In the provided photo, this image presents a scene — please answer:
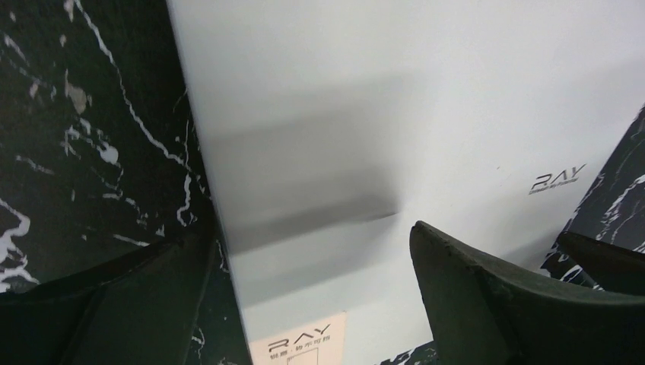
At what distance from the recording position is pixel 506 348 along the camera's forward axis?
7.4cm

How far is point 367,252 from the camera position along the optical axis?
17.1 centimetres

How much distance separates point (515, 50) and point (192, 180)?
0.141m

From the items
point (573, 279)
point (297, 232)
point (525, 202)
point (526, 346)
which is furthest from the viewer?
point (573, 279)

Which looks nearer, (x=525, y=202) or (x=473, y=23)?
(x=473, y=23)

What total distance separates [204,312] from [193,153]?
104 millimetres

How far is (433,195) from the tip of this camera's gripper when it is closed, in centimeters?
6.4

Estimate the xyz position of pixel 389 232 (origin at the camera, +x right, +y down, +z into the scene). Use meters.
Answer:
(0.037, 0.024, 0.168)

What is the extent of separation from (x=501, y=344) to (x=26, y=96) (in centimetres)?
15.0

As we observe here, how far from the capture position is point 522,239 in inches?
8.98

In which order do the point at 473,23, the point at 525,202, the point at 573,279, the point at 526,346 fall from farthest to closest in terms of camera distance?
the point at 573,279
the point at 525,202
the point at 473,23
the point at 526,346

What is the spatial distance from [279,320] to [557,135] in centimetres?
17.9

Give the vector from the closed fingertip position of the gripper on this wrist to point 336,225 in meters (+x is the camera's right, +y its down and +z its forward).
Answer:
(0.011, 0.000, 0.001)

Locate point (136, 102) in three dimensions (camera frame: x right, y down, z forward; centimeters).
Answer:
(-6.1, -2.8, 11.0)

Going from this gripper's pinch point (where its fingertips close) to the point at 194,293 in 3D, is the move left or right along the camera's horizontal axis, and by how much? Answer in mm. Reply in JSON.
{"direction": "left", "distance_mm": 44}

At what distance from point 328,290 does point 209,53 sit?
13.1 centimetres

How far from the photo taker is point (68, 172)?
117mm

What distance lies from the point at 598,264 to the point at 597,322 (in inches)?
9.58

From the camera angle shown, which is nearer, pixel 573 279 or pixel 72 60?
pixel 72 60

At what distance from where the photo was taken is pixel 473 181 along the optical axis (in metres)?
0.169

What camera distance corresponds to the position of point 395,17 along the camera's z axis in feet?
0.353

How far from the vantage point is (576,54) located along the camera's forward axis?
145mm

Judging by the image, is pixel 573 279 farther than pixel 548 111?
Yes

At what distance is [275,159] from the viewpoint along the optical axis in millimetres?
121

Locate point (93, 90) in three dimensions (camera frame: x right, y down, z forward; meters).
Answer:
(-0.071, -0.030, 0.104)

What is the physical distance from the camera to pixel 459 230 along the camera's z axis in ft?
0.627

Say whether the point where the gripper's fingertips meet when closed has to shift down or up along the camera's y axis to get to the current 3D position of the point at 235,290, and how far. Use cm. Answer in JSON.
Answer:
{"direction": "down", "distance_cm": 3.1}
